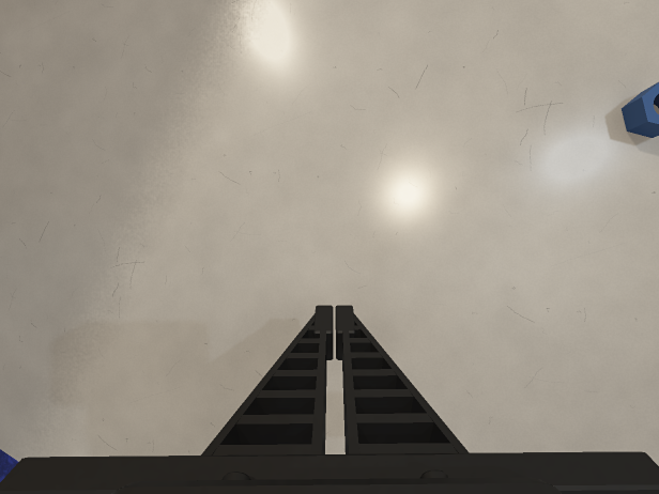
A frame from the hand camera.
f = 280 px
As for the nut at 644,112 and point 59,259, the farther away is point 59,259.
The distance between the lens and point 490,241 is 134 mm.
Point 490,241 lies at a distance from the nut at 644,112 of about 82 mm.
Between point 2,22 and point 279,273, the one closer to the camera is point 279,273.
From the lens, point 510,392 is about 131 mm away.
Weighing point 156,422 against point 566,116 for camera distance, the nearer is point 566,116.
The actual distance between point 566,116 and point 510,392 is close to 135 mm.
